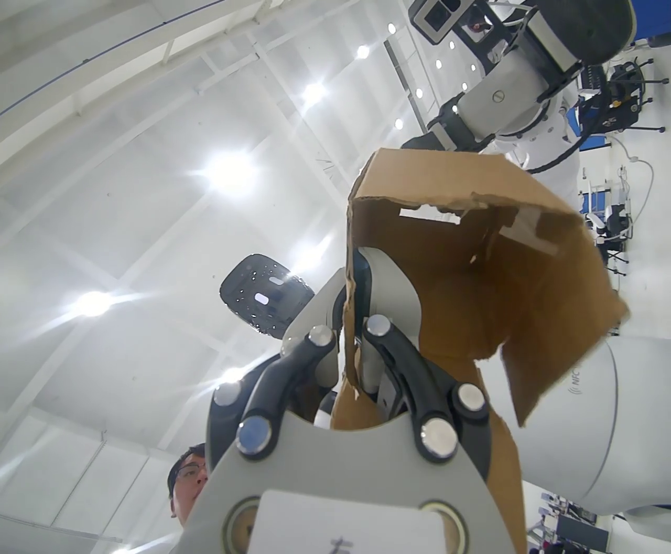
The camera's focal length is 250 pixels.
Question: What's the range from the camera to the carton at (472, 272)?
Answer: It's about 0.18 m away.

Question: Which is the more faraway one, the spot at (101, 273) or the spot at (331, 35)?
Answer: The spot at (331, 35), by depth.

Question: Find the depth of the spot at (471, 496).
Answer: Maybe 0.05 m.

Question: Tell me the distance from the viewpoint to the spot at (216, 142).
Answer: About 3.52 m.

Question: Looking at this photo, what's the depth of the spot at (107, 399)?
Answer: Maybe 3.09 m.

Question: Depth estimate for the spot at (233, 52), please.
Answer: About 3.57 m from the camera.

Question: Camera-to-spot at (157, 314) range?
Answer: Approximately 3.29 m.

